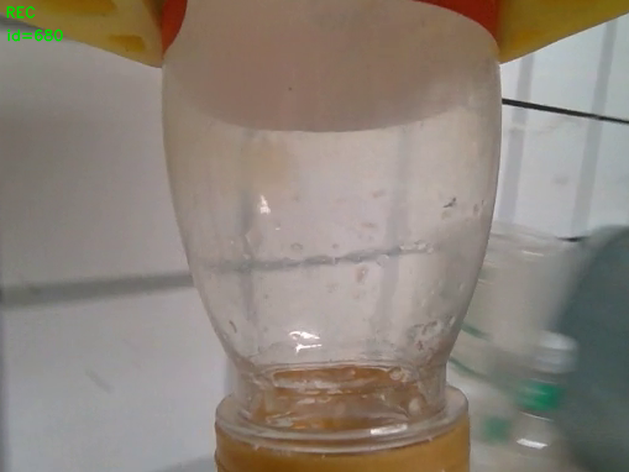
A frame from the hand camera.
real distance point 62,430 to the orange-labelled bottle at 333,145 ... 20.1 centimetres
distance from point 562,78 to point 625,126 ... 10.6 centimetres
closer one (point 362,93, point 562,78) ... point 362,93
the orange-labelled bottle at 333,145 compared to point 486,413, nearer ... the orange-labelled bottle at 333,145
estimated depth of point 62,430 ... 20.8 centimetres
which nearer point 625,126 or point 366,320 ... point 366,320
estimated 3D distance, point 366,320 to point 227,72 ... 3.9 centimetres
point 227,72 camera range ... 6.5 centimetres
